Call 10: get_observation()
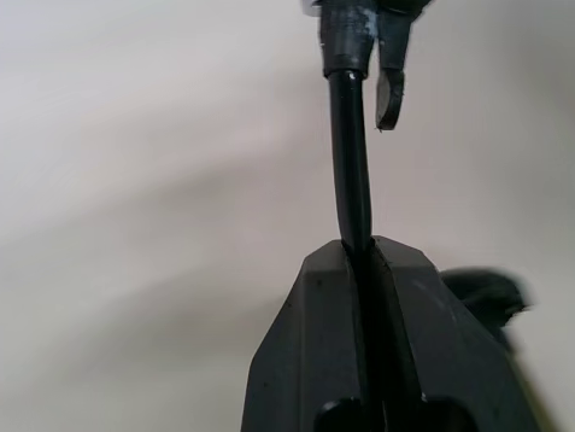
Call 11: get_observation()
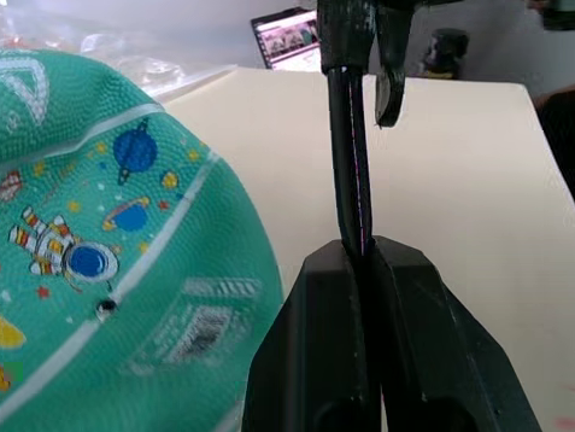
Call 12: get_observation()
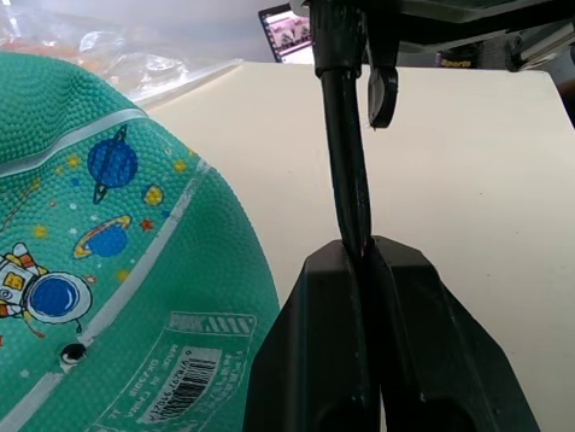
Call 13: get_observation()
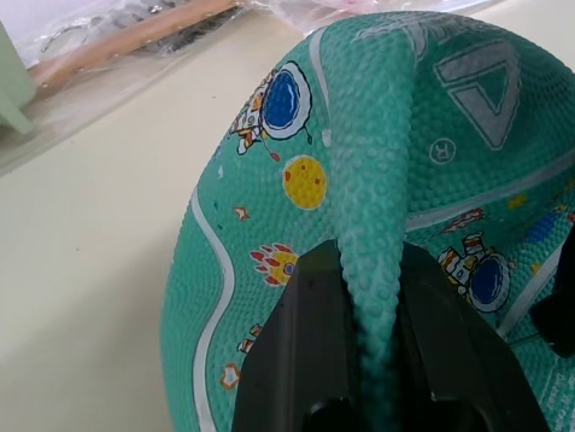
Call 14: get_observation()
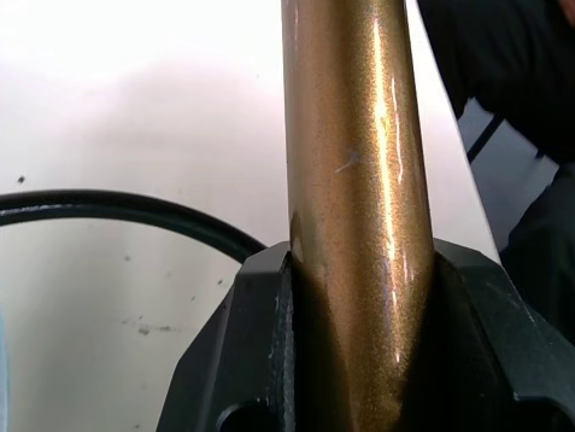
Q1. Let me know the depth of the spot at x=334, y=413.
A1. Roughly 6.9 cm.

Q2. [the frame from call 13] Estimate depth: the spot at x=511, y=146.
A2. Roughly 10.9 cm.

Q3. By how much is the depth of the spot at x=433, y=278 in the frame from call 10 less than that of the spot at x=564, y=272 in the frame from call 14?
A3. 46.4 cm.

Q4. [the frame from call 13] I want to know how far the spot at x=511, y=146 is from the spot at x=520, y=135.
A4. Roughly 0.4 cm.

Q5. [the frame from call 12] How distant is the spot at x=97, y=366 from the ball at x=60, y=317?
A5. Roughly 1.8 cm.

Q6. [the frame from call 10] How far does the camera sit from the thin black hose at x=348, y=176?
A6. Roughly 9.1 cm.

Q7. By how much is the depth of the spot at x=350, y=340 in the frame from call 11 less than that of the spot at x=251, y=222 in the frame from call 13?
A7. 5.8 cm.

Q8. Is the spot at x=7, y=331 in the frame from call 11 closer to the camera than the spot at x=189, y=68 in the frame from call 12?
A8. Yes.

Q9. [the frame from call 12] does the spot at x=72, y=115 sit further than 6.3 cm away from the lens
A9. Yes.

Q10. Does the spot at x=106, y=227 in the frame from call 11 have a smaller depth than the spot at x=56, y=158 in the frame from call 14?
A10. Yes.

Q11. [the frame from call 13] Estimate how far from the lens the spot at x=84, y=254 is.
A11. Roughly 28.1 cm.

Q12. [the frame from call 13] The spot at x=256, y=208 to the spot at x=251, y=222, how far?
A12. Roughly 0.4 cm.

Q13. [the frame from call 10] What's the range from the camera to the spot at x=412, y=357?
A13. Roughly 6.0 cm.

